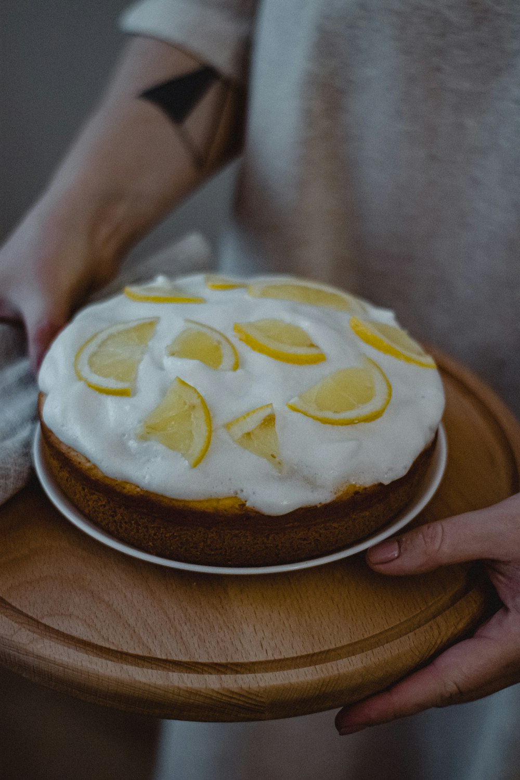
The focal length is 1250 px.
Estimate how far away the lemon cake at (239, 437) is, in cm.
60.1
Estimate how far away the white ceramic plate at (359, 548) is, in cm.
61.3
